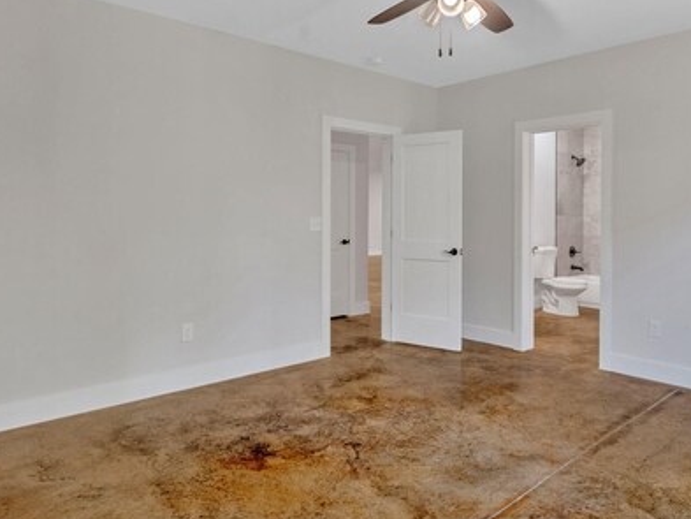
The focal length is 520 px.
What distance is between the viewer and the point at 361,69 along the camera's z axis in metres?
4.77

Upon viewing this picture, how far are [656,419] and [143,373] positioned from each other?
3.40 metres

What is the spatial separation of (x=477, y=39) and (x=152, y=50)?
7.67ft

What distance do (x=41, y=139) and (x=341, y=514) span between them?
280 cm

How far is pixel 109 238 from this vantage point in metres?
3.74

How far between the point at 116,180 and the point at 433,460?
2694mm

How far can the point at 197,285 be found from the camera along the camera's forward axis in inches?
161

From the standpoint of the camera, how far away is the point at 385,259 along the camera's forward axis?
206 inches

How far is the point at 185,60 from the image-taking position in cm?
392

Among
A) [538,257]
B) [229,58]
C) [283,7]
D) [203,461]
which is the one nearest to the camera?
[203,461]

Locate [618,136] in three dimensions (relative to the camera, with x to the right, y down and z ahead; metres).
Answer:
(2.18, -0.99, 3.84)

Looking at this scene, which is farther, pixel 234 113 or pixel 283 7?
pixel 234 113

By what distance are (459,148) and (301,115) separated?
1433mm

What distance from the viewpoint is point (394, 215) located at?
5.15 m

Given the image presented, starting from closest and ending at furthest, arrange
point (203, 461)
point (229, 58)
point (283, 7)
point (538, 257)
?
point (203, 461)
point (283, 7)
point (229, 58)
point (538, 257)

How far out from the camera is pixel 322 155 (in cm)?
460

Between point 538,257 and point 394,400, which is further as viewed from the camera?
point 538,257

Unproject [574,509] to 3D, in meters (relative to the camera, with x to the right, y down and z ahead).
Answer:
(0.99, 1.07, 2.18)

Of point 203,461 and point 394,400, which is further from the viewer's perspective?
point 394,400

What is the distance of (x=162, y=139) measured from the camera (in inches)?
153

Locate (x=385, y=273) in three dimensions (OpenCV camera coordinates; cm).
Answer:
(43, 13, 525)

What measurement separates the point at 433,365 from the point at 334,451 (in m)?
1.71

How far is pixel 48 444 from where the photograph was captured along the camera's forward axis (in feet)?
10.6
